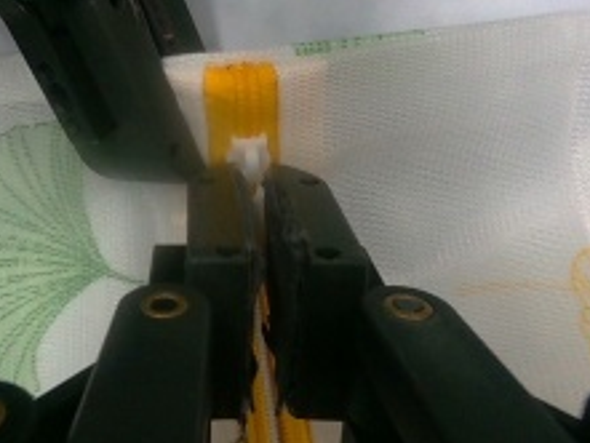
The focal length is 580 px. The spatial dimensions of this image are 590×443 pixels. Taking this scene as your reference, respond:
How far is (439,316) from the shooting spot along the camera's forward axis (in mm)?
71

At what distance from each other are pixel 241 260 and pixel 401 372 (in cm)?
2.3

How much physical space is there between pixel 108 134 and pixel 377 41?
6.6 centimetres

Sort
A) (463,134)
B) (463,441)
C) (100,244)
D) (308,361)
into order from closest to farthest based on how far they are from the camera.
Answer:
1. (463,441)
2. (308,361)
3. (100,244)
4. (463,134)

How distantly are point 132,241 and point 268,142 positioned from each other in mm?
30

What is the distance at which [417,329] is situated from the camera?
68 millimetres

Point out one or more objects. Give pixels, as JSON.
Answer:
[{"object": "zipper", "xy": [238, 97]}]

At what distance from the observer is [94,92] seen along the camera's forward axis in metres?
0.097

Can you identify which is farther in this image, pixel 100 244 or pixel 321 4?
pixel 321 4

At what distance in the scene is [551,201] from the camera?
0.417 ft

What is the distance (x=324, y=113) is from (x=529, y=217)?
4.7 centimetres

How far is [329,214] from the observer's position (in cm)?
8.4

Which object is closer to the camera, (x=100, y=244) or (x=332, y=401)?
(x=332, y=401)

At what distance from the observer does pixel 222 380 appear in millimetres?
76

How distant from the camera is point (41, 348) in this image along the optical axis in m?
0.096

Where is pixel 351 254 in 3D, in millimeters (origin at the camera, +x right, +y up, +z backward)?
(7, -4, -75)

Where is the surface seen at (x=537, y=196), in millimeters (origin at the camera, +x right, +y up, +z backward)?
(48, 5, -127)

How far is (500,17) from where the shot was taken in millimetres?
151
